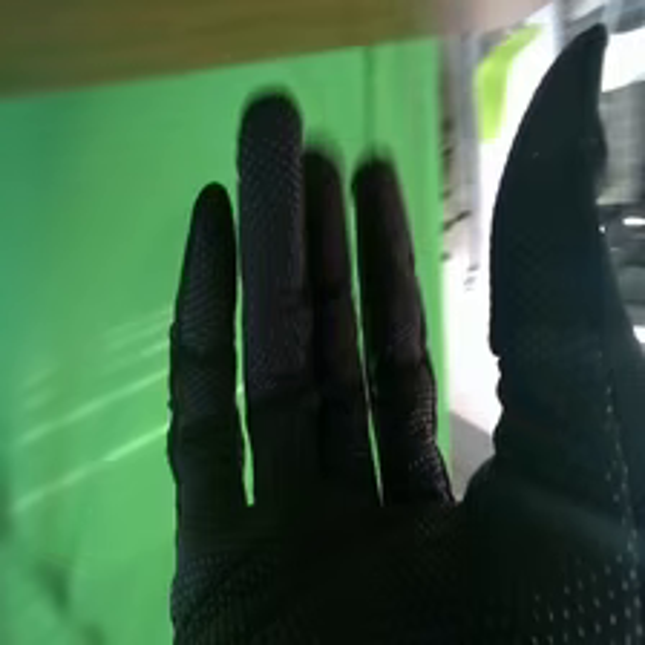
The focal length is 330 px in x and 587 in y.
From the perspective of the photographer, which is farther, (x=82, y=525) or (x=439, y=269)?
(x=439, y=269)

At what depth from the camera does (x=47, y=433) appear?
953 mm

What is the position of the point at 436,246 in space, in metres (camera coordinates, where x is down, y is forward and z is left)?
(-0.185, 1.439, -0.489)

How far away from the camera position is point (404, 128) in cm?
134.9

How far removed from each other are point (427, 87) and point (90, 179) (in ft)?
4.157

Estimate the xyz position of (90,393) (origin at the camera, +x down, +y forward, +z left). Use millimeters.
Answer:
(127, 1000, 729)

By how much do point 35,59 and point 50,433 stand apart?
98.9 centimetres

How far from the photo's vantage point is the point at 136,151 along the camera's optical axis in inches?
39.49

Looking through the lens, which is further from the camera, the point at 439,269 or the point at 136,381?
the point at 439,269

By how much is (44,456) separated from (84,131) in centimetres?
55.3

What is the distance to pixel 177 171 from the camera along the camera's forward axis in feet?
3.485

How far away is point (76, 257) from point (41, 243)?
0.081 metres

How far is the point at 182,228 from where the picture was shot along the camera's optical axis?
3.530 feet

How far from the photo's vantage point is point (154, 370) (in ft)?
3.538

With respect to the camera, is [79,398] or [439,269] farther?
[439,269]

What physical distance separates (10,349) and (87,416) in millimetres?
212

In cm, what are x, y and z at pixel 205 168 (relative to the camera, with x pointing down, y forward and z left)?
(-29.1, 110.5, 40.8)

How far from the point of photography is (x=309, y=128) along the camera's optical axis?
1.121 metres

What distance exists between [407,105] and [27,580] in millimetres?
1585

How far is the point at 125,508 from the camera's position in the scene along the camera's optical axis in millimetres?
1066

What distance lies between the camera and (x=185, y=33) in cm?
26.6
